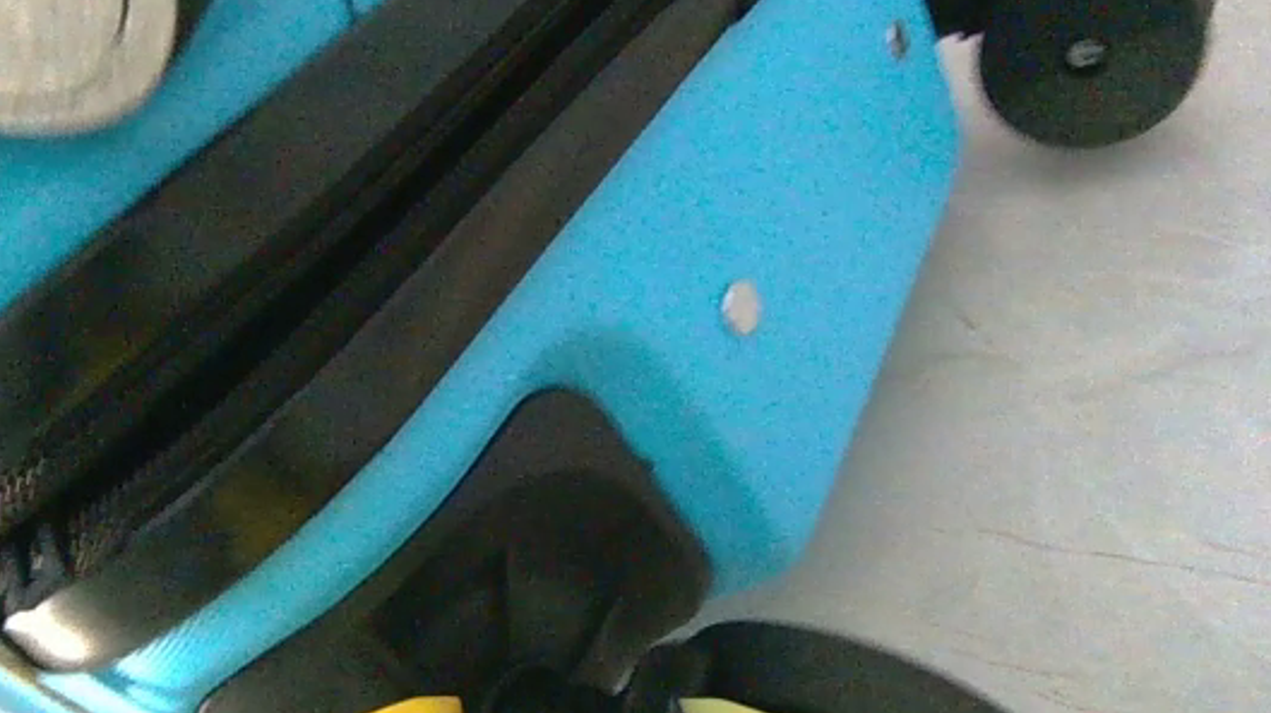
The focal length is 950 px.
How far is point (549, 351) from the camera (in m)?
0.143
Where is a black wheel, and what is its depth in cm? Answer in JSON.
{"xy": [1096, 34], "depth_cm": 25.1}
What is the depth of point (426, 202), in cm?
12.1
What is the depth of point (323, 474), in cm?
11.0
